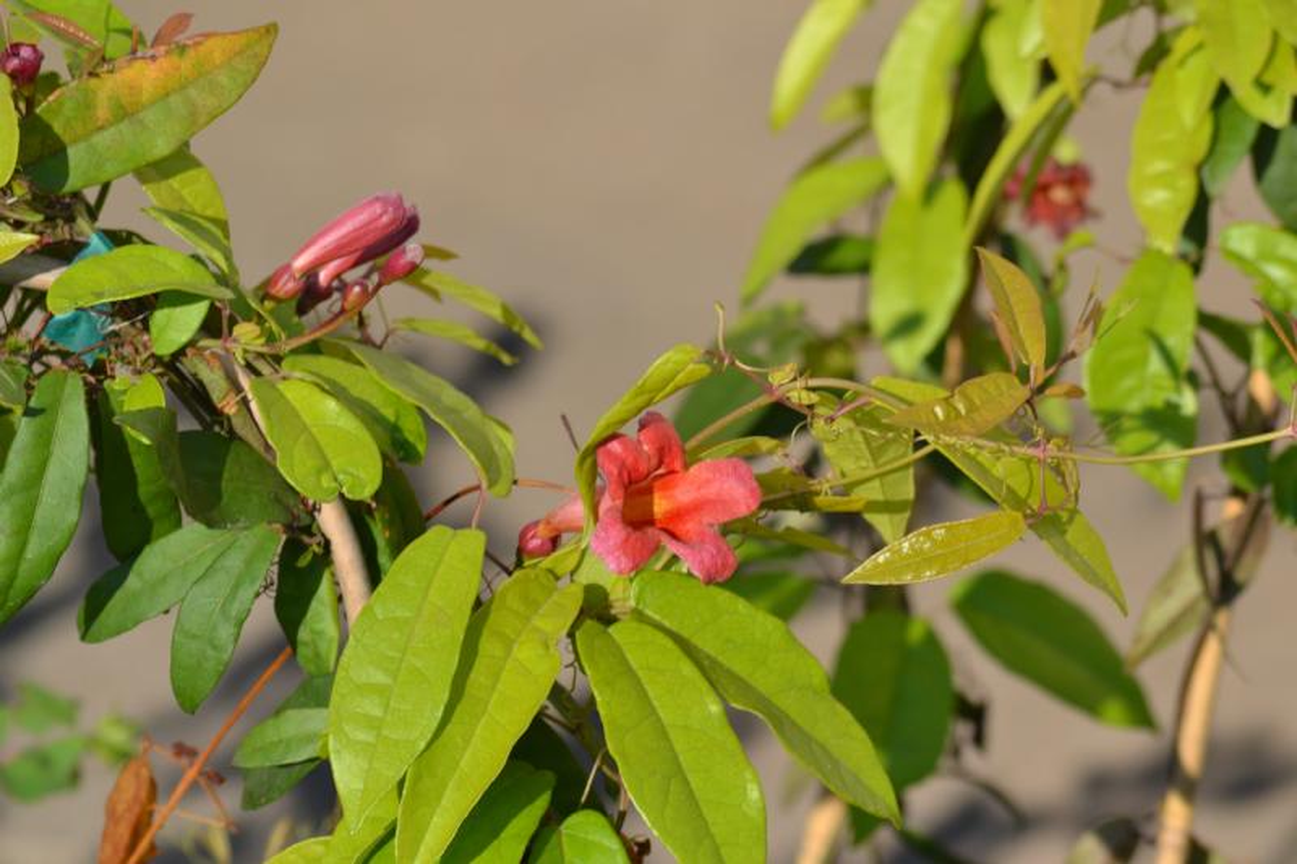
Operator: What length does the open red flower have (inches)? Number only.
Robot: 2.7
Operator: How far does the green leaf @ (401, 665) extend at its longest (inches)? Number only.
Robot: 3.2
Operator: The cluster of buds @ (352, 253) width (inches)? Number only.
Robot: 1.0
